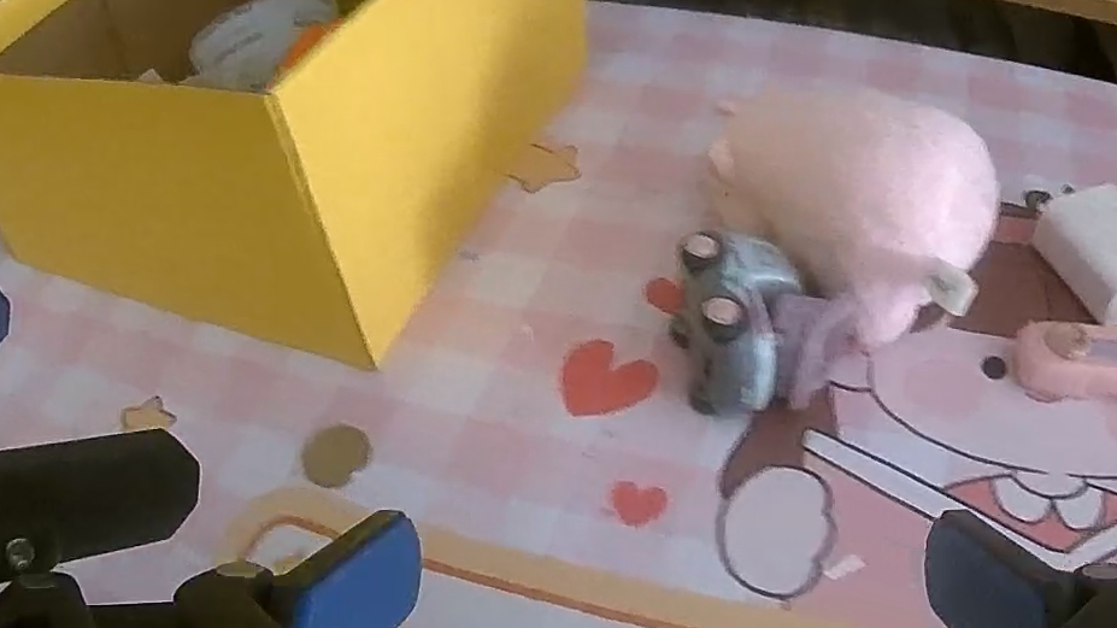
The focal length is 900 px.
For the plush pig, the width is 7.1 cm.
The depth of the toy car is 28.6 cm.
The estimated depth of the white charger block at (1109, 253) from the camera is 30.9 cm.
